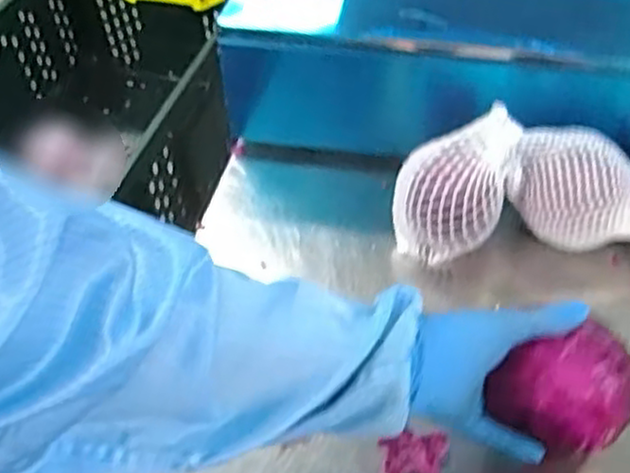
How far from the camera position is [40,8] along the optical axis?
1.357 metres

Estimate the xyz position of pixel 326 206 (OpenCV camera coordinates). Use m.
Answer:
(0.015, -0.036, 0.839)

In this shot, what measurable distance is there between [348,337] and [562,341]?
17.7 centimetres

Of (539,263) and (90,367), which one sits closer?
(90,367)

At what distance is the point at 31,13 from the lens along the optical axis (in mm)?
1346

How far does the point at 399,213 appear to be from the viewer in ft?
2.472

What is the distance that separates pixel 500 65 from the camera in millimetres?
746

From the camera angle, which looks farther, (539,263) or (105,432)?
(539,263)

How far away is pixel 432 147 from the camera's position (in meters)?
0.732

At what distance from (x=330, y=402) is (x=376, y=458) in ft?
0.616

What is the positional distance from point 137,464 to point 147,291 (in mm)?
103

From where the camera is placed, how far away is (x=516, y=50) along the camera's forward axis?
723 mm

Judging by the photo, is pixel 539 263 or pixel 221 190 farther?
pixel 221 190

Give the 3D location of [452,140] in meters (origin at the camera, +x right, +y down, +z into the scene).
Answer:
(0.141, -0.098, 0.726)

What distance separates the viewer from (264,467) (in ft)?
2.073

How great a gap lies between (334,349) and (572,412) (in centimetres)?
19.8

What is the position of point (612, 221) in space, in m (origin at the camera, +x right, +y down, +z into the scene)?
(0.300, -0.015, 0.713)

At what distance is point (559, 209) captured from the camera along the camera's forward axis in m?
0.713

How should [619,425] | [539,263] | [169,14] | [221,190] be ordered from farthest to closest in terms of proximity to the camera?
[169,14] → [221,190] → [539,263] → [619,425]

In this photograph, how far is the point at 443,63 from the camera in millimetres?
765

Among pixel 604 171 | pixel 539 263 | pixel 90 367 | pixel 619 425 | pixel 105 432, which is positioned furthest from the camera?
pixel 539 263

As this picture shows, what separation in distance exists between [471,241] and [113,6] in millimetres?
1003

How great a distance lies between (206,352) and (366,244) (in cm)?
38.2
